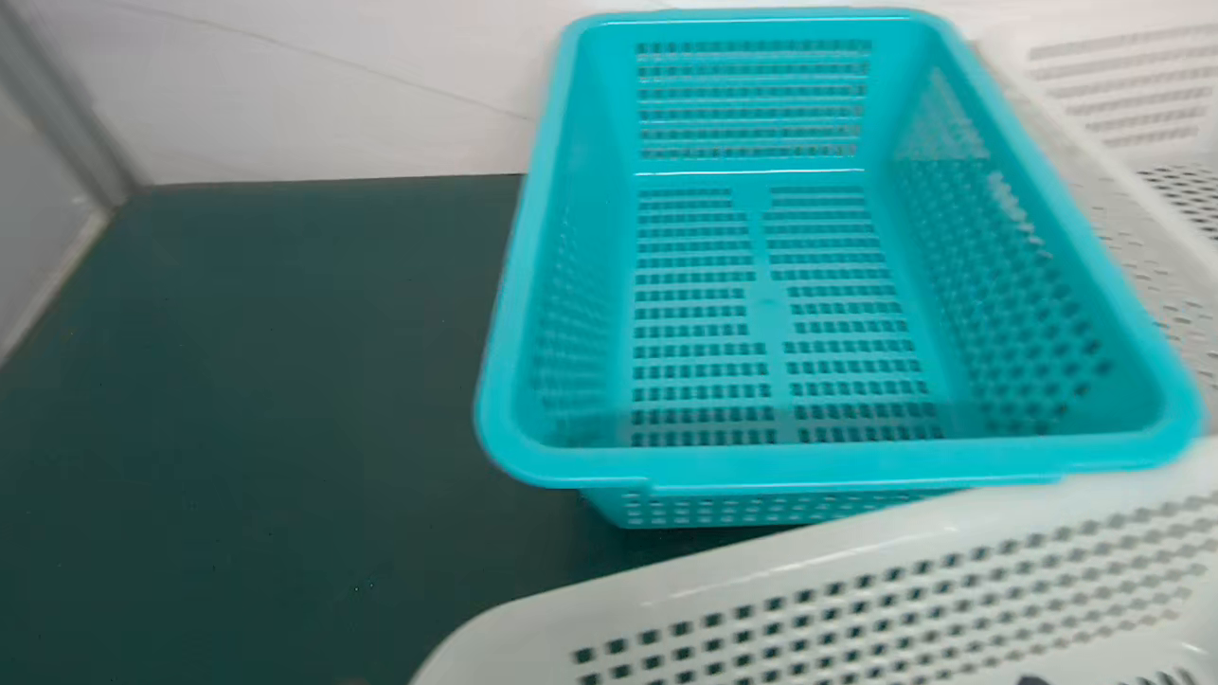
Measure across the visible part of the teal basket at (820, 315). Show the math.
Physical size: about 25.7 cm
Edges: (505, 271), (1110, 263)
Size in pixels = sqrt((1110 - 505)^2 + (271 - 263)^2) = 605 px
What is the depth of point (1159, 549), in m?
0.235
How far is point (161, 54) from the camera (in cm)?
44.7
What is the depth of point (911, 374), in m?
0.368
